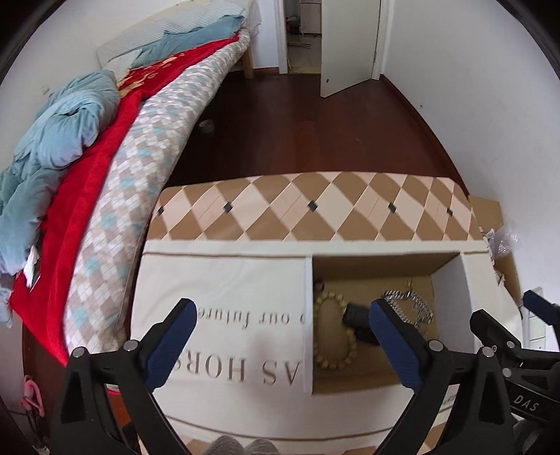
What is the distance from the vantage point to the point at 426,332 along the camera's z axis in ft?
0.67

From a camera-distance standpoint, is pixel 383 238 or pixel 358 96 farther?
pixel 358 96

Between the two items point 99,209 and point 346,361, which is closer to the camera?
point 346,361

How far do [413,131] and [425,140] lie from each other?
0.10m

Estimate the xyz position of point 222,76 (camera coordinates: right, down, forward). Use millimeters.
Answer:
(-267, -720, 736)

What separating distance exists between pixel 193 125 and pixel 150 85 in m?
0.38

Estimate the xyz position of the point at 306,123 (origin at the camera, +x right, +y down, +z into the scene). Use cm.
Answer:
(14.1, -66.6, 111.8)

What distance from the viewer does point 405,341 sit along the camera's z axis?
0.07m

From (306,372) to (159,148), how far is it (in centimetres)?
51.4

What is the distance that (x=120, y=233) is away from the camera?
0.31 metres

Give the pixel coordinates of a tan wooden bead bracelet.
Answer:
(333, 329)

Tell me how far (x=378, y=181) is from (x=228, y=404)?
1.242ft

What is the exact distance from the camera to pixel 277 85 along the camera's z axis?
1417 millimetres

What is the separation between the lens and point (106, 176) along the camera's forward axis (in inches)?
13.25

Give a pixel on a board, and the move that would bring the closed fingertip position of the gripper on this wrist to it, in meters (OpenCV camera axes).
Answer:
(315, 210), offset (0.047, -0.072, 0.164)

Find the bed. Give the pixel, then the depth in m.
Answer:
(147, 151), 0.393 m

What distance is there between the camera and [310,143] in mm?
1025

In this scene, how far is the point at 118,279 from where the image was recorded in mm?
286

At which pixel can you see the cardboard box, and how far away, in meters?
[371,270], 0.218 meters

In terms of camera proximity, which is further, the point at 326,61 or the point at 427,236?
the point at 326,61

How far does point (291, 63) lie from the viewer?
1696 mm
